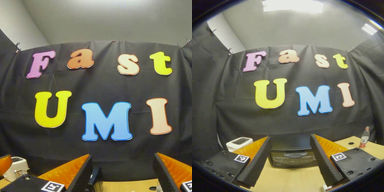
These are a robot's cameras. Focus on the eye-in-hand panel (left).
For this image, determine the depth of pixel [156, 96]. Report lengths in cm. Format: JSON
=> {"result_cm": 79.4}
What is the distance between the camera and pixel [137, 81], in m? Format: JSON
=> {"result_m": 0.863}
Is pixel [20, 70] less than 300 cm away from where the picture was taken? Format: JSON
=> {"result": true}
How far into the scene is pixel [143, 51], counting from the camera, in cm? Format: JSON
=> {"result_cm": 99.7}
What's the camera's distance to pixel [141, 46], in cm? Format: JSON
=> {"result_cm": 102.9}
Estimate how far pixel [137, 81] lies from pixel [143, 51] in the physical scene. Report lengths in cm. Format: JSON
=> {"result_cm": 38.8}
